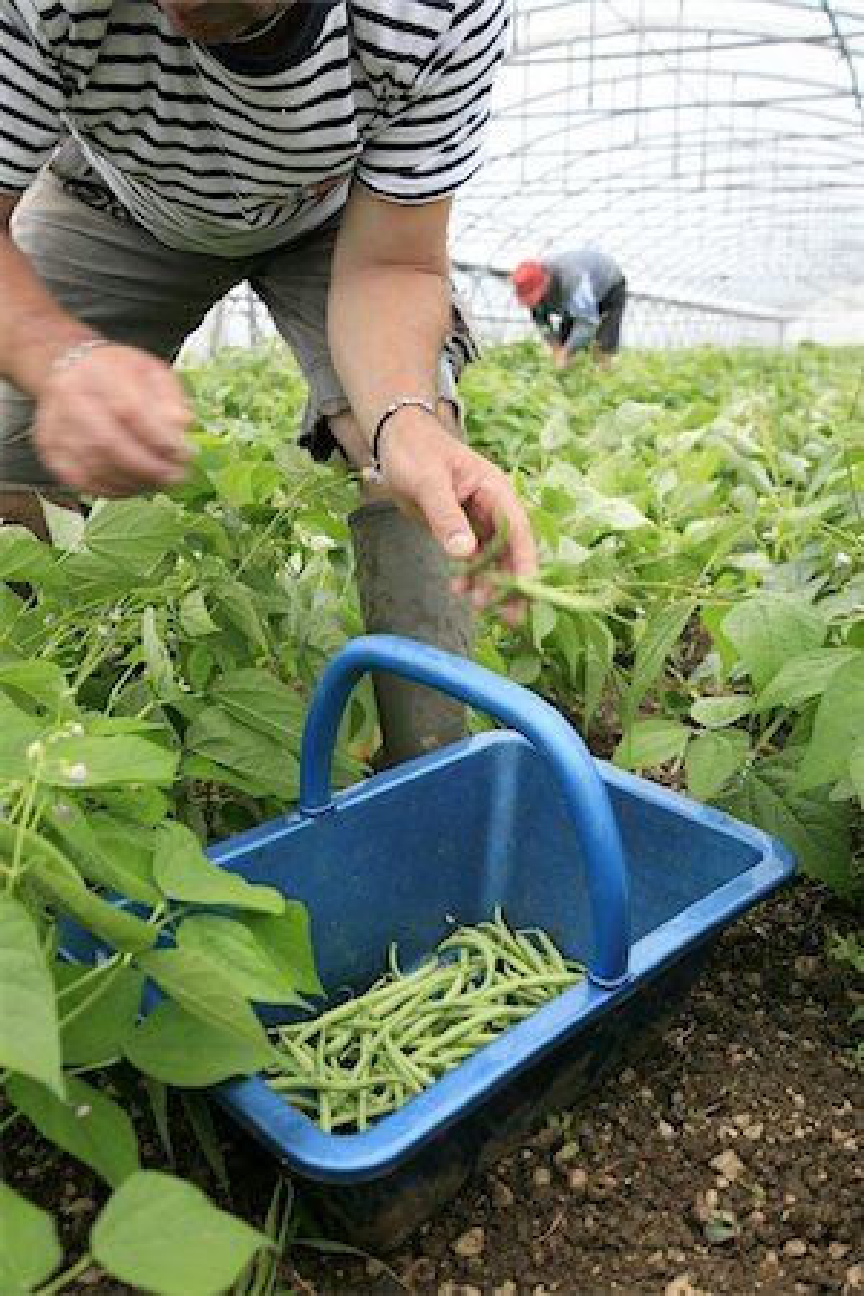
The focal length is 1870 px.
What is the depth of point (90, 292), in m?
1.661
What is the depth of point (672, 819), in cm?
143.0
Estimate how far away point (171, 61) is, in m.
1.331
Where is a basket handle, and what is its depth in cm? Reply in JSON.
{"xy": [516, 718], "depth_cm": 116.1}
